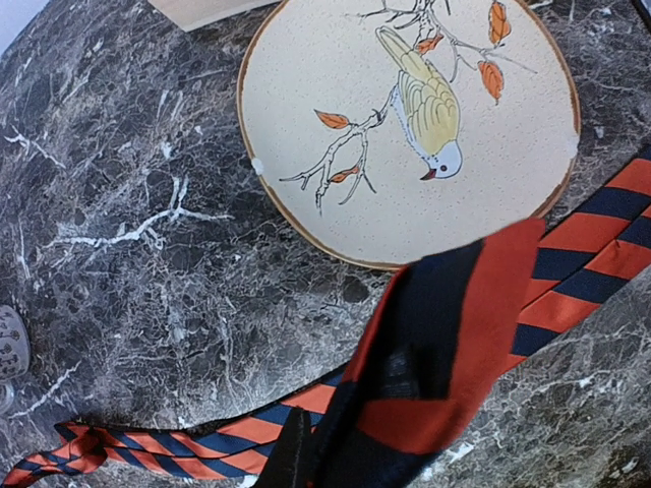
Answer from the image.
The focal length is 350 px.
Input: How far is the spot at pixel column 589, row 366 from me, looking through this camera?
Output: 0.170 m
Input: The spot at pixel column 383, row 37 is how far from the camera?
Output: 0.188 m
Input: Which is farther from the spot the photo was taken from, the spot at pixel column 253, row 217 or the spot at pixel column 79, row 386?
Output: The spot at pixel column 79, row 386
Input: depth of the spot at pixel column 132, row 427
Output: 0.259 m
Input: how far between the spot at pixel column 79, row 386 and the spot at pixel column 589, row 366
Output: 0.435 m
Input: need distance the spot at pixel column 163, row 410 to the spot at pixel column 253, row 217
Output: 0.179 m
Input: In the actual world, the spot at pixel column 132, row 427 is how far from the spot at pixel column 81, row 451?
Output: 0.067 m
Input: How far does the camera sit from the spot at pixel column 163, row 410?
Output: 0.248 m
